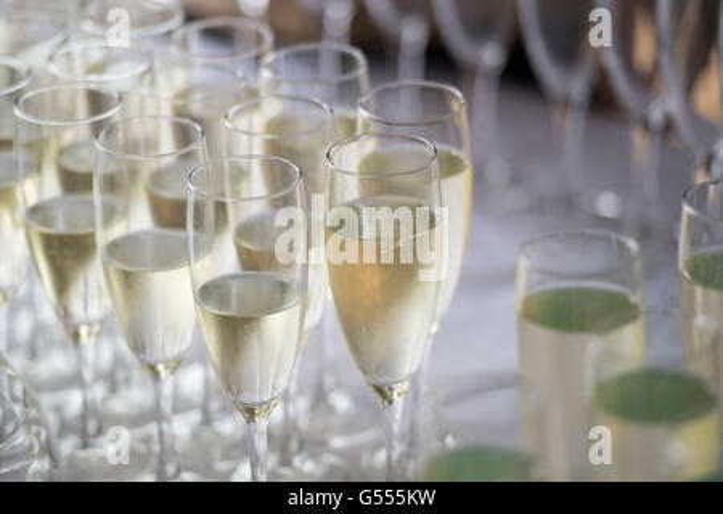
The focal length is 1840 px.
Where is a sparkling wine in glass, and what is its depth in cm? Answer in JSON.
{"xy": [249, 281], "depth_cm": 79.4}
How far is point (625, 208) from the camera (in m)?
1.20
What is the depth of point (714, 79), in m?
1.03
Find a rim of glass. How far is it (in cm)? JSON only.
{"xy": [579, 235], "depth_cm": 80.4}
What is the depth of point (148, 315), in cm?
84.7
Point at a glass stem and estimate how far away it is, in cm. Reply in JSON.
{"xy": [420, 399], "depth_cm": 93.1}
